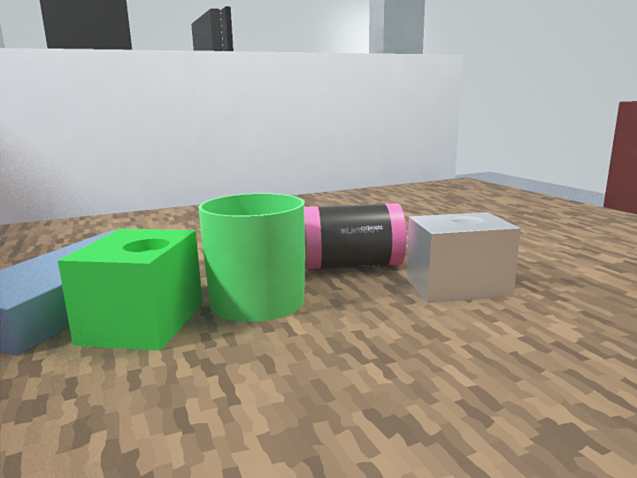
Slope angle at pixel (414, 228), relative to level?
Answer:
90 deg.
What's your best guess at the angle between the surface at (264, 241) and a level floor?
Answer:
90 deg.
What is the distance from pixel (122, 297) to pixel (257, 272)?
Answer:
10.5 cm.
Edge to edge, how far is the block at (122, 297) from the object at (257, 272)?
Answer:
0.5 cm.
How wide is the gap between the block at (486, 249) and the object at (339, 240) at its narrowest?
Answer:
1.5 cm.
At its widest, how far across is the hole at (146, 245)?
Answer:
3.6 cm.
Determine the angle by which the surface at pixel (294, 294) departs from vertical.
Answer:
3 deg.
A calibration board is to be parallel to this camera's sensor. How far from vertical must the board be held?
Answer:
17 deg.
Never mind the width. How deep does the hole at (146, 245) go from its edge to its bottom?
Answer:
1.0 cm.
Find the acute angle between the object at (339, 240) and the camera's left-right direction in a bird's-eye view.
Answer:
5 deg.
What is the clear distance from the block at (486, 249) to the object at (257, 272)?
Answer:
10.9 cm.
